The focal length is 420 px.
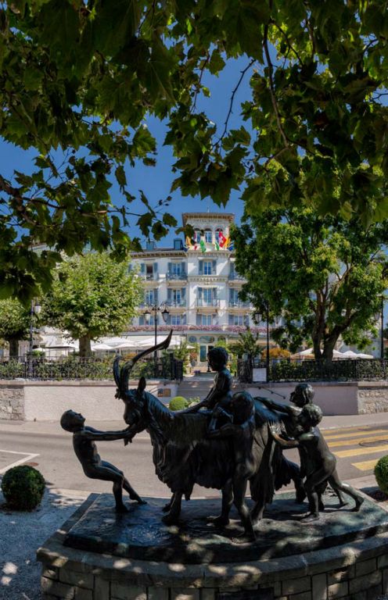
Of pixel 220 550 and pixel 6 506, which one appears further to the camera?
pixel 6 506

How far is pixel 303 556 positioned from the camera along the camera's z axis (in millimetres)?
3988

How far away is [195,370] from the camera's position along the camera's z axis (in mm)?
40688

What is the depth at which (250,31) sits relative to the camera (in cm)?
201

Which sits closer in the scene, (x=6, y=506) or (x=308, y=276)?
(x=6, y=506)

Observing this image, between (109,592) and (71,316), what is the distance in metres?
17.7

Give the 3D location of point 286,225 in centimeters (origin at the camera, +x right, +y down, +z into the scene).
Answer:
(399, -321, 1794)

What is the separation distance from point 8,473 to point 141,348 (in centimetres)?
2680

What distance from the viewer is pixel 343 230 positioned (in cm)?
1842

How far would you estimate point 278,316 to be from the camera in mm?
20734

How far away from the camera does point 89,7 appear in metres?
3.03

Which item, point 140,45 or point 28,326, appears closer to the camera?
point 140,45

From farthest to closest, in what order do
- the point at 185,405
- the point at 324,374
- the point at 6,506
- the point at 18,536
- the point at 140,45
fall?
the point at 324,374
the point at 185,405
the point at 6,506
the point at 18,536
the point at 140,45

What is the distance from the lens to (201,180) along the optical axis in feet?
12.6

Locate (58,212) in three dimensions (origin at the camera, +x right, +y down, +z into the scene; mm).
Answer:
(-1632, -1058, 5016)

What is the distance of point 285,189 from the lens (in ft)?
14.5

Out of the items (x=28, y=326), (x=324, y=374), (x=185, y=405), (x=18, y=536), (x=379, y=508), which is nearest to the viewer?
(x=379, y=508)

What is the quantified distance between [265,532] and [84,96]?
5099mm

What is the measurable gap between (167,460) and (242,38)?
12.7 ft

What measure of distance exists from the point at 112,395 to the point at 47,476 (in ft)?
29.0

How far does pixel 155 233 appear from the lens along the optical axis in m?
5.13

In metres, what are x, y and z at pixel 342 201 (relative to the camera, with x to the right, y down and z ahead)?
(1.37, -0.91, 3.85)

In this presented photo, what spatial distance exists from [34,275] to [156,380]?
14841 millimetres
